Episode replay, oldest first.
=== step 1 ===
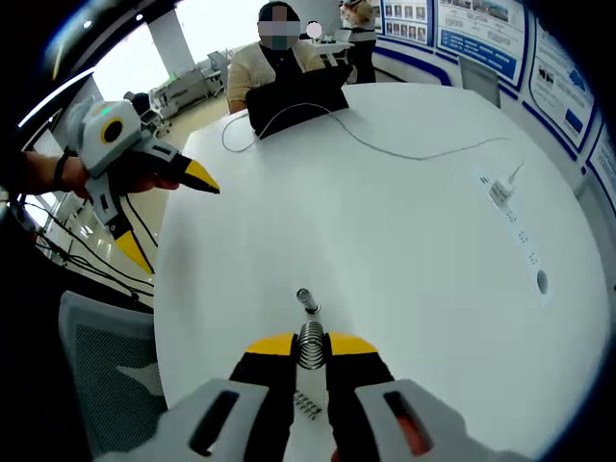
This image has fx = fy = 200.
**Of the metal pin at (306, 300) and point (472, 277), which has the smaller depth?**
The metal pin at (306, 300).

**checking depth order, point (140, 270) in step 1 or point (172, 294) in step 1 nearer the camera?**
Point (172, 294) in step 1.

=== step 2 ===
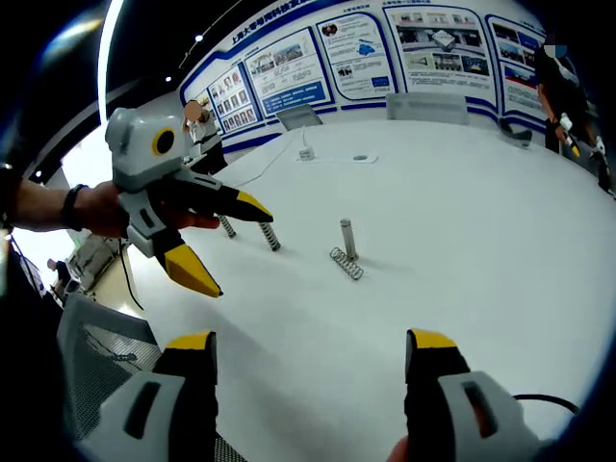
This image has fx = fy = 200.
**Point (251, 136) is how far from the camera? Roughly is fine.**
3004 millimeters.

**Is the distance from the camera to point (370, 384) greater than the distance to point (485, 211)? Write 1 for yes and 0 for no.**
0

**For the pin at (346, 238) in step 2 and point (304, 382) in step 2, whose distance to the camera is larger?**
The pin at (346, 238) in step 2.

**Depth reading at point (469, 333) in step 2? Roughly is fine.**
134 millimeters.

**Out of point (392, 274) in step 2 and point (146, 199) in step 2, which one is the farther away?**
Point (392, 274) in step 2.

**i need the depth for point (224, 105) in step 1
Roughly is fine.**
2502 millimeters.

